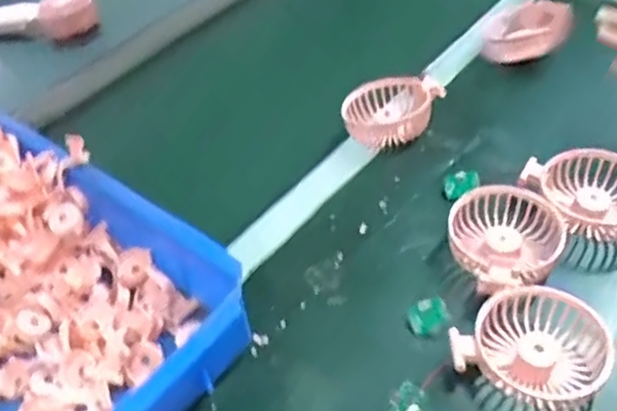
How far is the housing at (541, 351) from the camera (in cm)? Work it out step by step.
Edges: (450, 344), (613, 344)
Physical size ≈ 11.8 cm
Size in the image = 613 - 450 = 163 px
Focal length ≈ 660 px
Distance from the camera = focal length * physical size / size in the image = 660 * 11.8 / 163 = 47.8 cm
